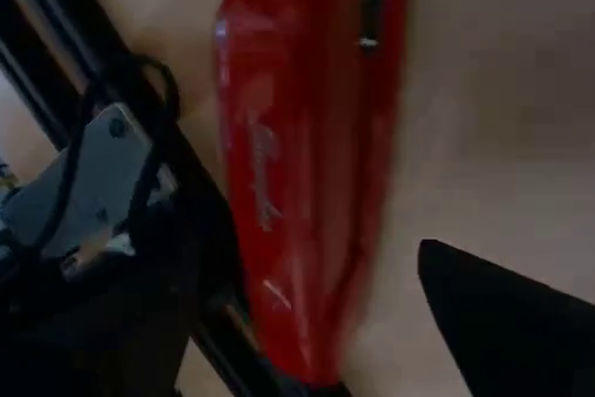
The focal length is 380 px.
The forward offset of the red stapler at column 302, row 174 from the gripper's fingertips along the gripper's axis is 0.01 metres.
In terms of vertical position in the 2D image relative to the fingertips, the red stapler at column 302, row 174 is further up.
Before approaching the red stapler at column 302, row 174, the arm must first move 0.00 metres to the left and 0.02 metres up.
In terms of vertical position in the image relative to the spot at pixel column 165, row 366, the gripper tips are further up.
